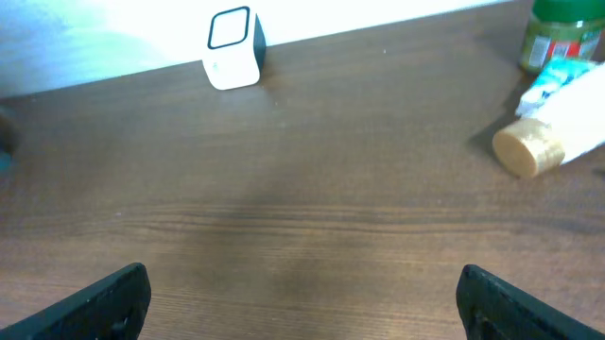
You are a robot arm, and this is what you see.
The gold cap at (527, 147) lies roughly 24.3 centimetres from the fingertips.
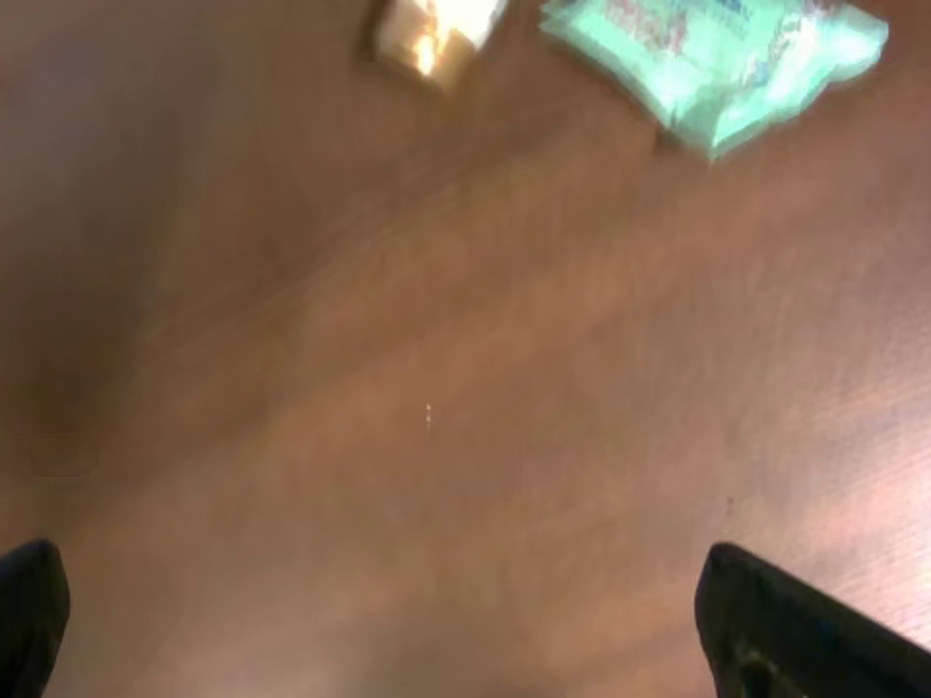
The packet at (726, 64) lies roughly 31.9 centimetres from the fingertips.
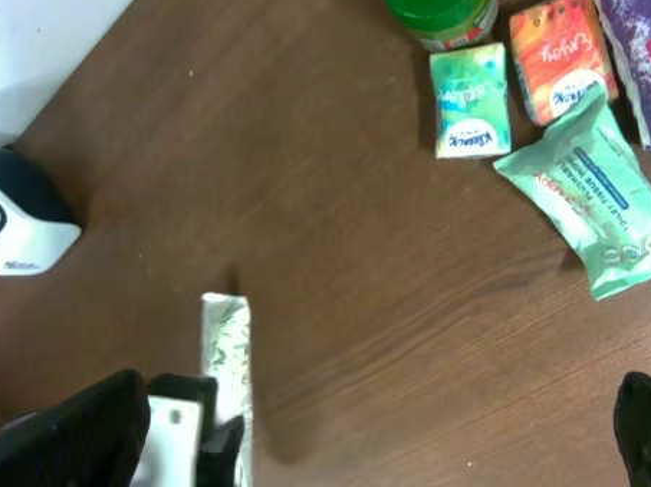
The green-lidded jar at (443, 0) lies roughly 24.4 centimetres from the fingertips.
